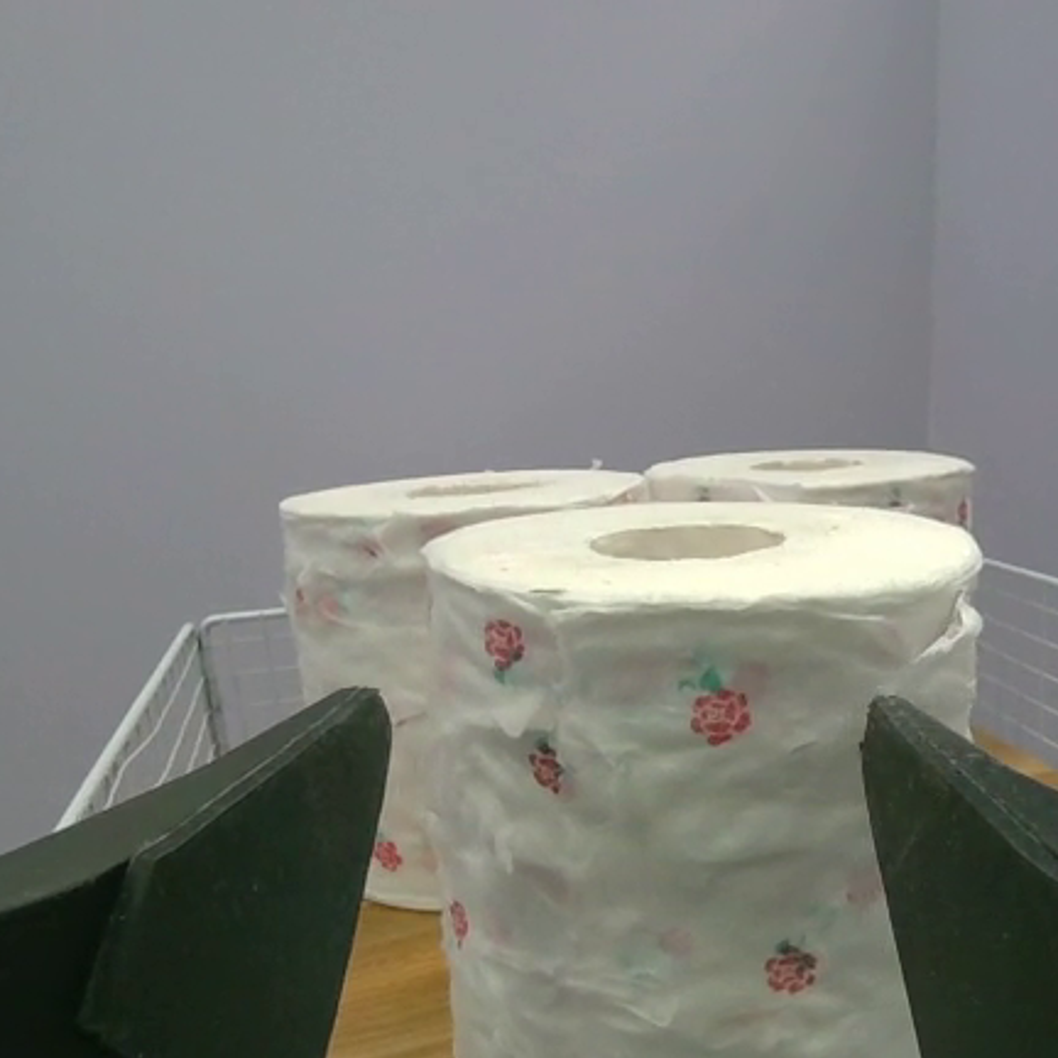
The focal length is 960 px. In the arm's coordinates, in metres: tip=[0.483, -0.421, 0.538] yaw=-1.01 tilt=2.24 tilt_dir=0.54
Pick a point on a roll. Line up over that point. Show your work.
Roll: pixel (682, 1002)
Going straight down, the gripper lands at: (616, 720)
Offset right in the image ≈ 0.009 m
Offset up in the image ≈ 0.001 m
Image right, in the arm's axes = (cos(yaw), sin(yaw)) = (cos(-1.01), sin(-1.01)) = (0.532, -0.847)
Image up, in the arm's axes = (-sin(yaw), cos(yaw)) = (0.847, 0.532)
Move = offset right * image right + offset up * image up = 0.009 * (0.532, -0.847) + 0.001 * (0.847, 0.532) = (0.006, -0.007) m
Target = tip + move = (0.483, -0.421) + (0.006, -0.007) = (0.489, -0.428) m
Length of the move = sqrt(0.006^2 + (-0.007)^2) = 0.009 m
Lined up already (within 0.02 m)? 0.009 < 0.02, so yes
